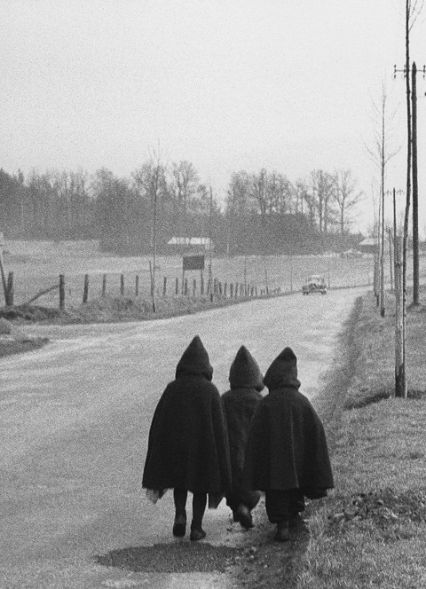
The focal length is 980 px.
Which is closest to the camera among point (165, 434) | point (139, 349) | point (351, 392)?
point (165, 434)

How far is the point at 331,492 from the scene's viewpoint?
28.8 ft

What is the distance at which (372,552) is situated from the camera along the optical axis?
6.85 metres

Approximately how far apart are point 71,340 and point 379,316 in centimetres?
1313

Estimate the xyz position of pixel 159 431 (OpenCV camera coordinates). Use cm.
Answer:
(-44, 112, 805)

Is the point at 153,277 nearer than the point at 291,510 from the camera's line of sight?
No

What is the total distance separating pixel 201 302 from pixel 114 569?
165ft

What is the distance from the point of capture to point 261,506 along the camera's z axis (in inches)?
380

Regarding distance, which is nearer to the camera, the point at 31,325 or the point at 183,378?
the point at 183,378

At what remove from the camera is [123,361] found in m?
22.3

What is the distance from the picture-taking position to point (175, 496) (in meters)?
8.09

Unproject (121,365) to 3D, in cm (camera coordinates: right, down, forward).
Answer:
(-200, 155, 2135)

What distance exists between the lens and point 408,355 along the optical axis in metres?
21.5

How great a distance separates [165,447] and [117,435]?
16.5 ft

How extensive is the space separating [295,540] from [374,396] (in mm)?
7945

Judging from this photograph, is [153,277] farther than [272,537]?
Yes

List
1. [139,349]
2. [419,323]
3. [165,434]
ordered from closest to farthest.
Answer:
[165,434] < [139,349] < [419,323]

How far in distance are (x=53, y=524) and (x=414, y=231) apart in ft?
101

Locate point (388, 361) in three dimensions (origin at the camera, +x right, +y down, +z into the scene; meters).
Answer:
(3.62, 1.38, 20.22)

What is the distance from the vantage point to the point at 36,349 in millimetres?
25469

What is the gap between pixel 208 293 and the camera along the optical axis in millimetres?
66906

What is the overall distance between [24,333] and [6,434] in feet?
53.6

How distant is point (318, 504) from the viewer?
8751 mm
